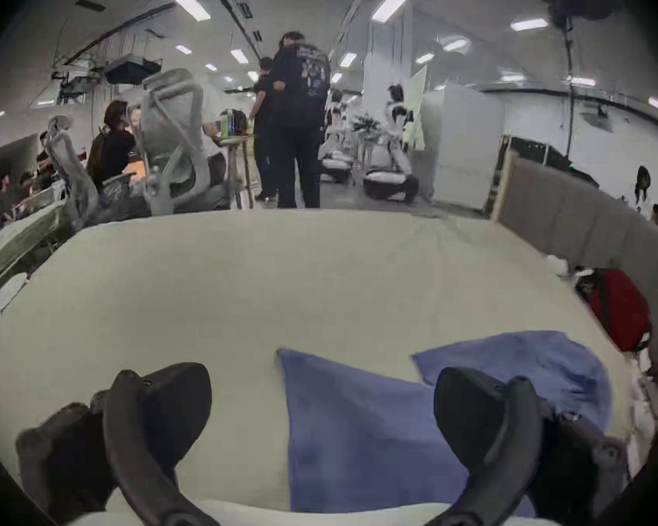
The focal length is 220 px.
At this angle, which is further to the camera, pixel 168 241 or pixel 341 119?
pixel 341 119

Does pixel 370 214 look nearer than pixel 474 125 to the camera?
Yes

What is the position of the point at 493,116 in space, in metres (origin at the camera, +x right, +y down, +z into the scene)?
(2.232, -1.972, 2.020)

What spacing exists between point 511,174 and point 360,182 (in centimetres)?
280.5

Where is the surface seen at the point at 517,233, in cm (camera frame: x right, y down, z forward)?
(82.4, -12.9, 74.0)

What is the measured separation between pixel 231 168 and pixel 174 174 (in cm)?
36.4

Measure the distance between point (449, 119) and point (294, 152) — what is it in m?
2.203

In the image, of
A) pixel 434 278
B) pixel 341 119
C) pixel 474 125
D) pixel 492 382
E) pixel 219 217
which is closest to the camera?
pixel 492 382

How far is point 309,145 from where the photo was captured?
1400mm

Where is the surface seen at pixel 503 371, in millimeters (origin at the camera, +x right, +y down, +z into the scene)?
(258, 157, 235)

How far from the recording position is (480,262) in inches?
20.42

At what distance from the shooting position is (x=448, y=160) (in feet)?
8.105

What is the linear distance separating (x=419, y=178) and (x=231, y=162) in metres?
2.845

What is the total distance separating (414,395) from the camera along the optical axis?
0.722ft

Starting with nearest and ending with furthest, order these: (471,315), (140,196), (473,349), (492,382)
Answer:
(492,382)
(473,349)
(471,315)
(140,196)

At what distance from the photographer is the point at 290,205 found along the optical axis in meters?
1.608

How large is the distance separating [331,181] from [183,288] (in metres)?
3.327

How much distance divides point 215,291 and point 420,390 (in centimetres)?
35.4

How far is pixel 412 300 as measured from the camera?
0.376m

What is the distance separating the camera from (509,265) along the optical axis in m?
0.519

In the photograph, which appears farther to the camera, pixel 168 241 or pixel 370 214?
pixel 370 214

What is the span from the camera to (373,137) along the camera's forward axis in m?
2.808

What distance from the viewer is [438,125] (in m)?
2.353
